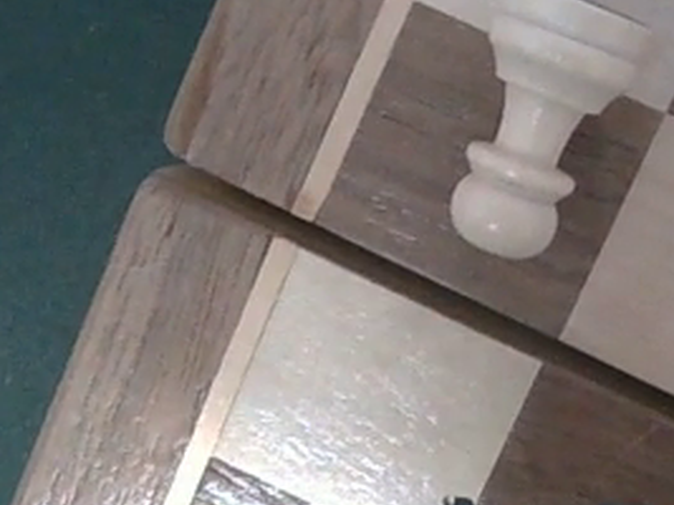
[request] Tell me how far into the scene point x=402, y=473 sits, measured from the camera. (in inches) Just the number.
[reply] 4.6
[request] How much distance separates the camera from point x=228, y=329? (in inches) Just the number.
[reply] 4.7
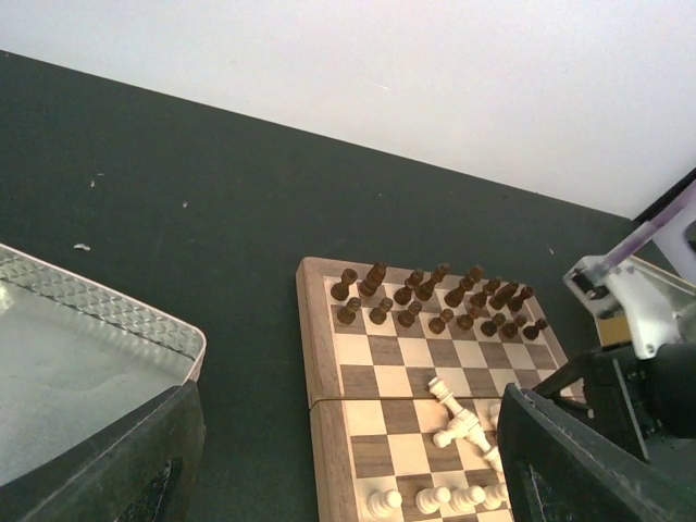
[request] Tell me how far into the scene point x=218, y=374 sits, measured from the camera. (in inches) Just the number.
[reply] 13.1
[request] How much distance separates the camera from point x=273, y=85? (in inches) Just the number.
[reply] 22.8
